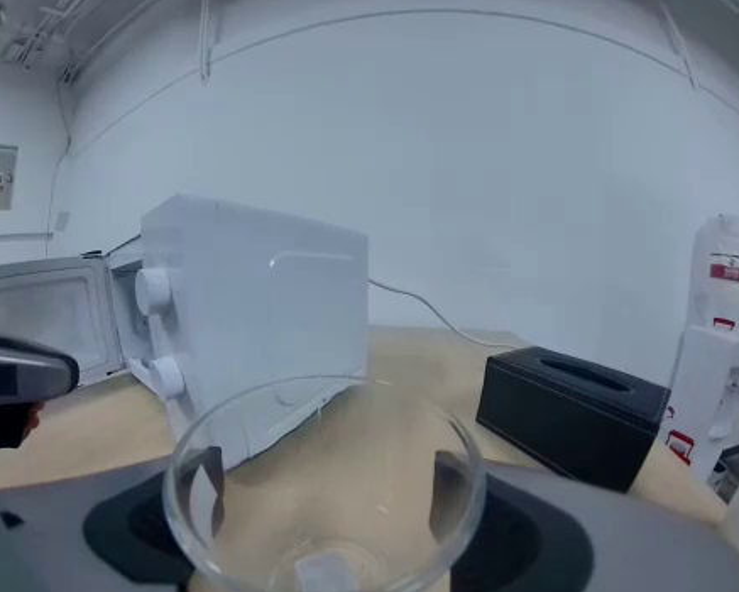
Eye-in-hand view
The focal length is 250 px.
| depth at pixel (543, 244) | 894 millimeters |
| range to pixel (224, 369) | 178 millimeters |
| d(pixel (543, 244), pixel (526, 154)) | 341 millimeters |
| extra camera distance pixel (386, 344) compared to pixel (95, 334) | 378 millimeters |
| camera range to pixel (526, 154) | 872 millimeters |
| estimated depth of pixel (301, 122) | 966 millimeters |
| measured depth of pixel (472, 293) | 945 millimeters |
